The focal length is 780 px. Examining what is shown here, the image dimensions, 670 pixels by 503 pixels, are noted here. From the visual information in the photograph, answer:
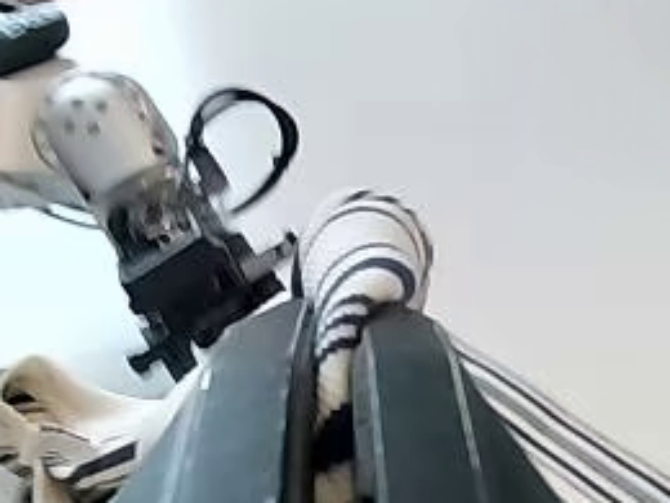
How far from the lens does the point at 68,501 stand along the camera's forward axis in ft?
0.989

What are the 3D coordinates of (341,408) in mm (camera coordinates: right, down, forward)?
(1, 16, 78)

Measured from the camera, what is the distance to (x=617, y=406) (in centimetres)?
33.9

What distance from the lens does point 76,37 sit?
2.645ft

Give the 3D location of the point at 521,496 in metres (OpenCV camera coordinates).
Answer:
(0.016, 0.021, 0.066)

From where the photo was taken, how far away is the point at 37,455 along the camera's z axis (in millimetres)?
314

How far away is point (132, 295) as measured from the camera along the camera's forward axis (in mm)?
337

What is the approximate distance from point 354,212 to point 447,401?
0.036 metres

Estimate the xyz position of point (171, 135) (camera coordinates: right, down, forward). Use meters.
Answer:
(-0.076, -0.053, 0.363)

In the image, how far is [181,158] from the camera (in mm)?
361

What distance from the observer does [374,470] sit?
0.066 m

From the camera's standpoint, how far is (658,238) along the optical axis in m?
0.424

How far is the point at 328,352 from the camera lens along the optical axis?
8.3 cm
